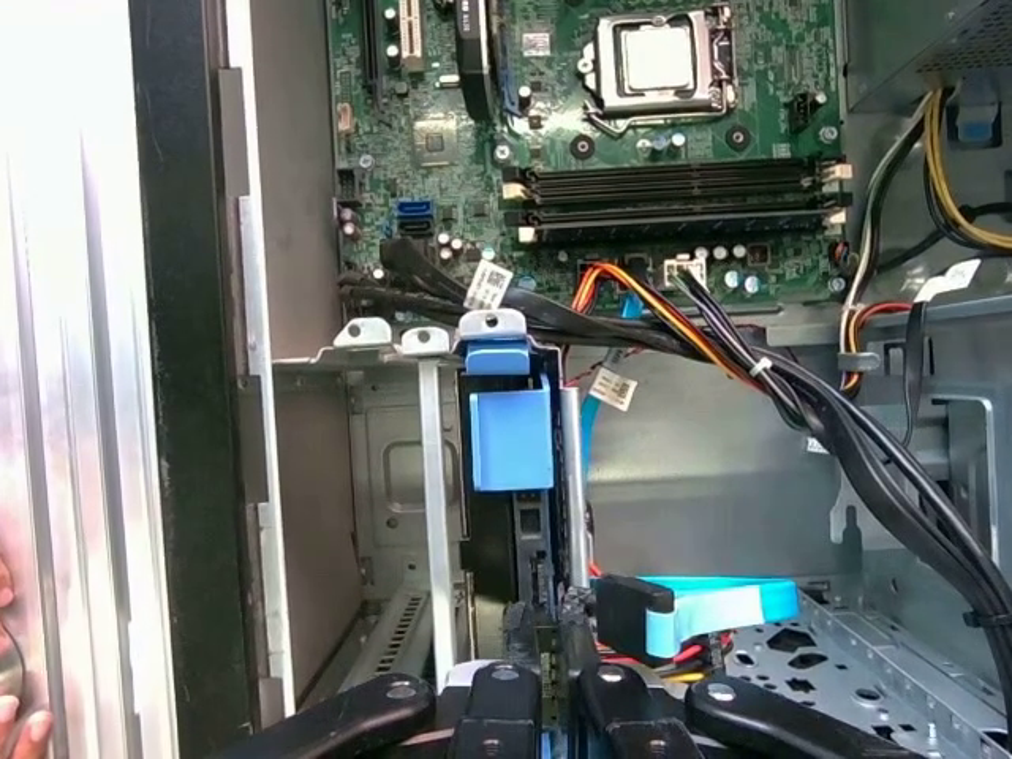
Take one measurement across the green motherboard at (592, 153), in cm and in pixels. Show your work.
Actual span ≈ 24.4 cm
Endpoints: (336, 153), (842, 153)
Span in the image = 842 − 336 = 506 px
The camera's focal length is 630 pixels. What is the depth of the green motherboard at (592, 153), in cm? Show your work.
Distance from the camera = focal length × actual span / span in the image = 630 × 24.4 / 506 = 30.4 cm
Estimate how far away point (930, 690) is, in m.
0.211
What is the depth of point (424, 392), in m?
0.168
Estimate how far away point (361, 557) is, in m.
0.317
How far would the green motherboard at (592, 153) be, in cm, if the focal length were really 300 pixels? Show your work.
Distance from the camera = focal length × actual span / span in the image = 300 × 24.4 / 506 = 14.5 cm
